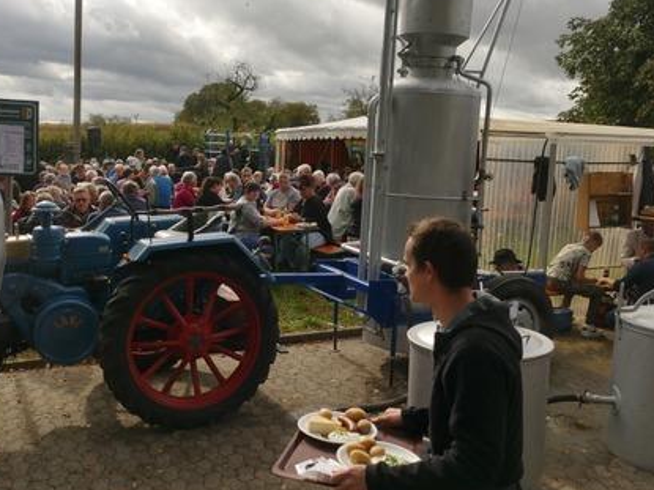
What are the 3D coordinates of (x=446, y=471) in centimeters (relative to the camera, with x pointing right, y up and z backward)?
(27, -52, -161)

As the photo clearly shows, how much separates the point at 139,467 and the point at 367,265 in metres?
2.21

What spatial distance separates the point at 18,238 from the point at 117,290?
3.02 feet

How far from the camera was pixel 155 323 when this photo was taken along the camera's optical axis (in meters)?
4.32

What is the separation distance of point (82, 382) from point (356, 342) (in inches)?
99.1

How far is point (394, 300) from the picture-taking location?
16.8 ft

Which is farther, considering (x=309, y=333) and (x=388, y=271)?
(x=309, y=333)

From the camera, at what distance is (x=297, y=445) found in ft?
7.03

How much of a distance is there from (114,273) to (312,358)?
6.88 feet

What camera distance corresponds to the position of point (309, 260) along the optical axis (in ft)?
29.9

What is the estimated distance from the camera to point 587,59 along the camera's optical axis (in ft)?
90.3

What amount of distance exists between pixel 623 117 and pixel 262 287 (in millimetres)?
24894

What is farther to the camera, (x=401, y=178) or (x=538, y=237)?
(x=538, y=237)

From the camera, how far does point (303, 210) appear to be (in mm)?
9614

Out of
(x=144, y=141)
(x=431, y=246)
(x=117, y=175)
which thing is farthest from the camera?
(x=144, y=141)

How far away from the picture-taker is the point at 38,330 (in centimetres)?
430

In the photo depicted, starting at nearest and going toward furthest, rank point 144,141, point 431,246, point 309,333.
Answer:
1. point 431,246
2. point 309,333
3. point 144,141

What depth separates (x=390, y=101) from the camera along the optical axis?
197 inches

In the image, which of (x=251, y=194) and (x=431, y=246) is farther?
(x=251, y=194)

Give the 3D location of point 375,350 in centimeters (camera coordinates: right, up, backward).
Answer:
(44, -95, -634)

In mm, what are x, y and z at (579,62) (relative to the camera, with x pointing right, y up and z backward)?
(9935, 7217, -27800)

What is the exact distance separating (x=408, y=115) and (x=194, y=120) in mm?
43955

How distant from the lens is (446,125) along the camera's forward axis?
5.20m
